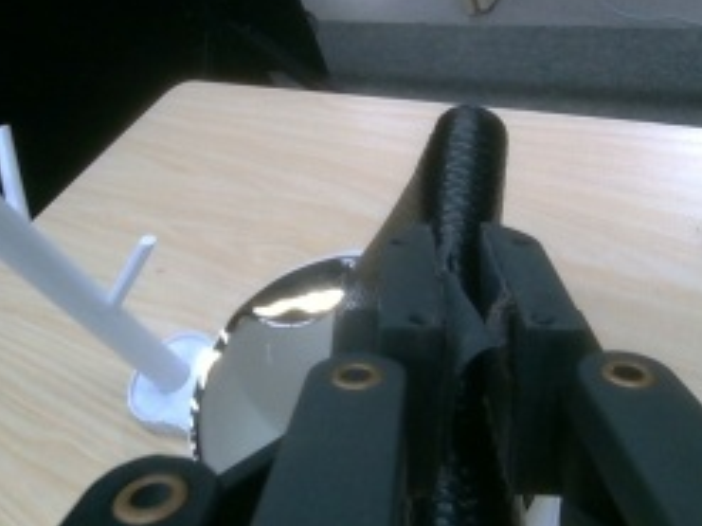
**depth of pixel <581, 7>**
157.7 cm

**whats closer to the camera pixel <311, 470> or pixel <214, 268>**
pixel <311, 470>

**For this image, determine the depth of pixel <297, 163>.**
48.5 cm

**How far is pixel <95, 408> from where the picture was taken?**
39.9 cm

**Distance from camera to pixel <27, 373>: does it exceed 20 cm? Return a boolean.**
true

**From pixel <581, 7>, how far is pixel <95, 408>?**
160.8 cm

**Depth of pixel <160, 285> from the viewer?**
45.2 cm

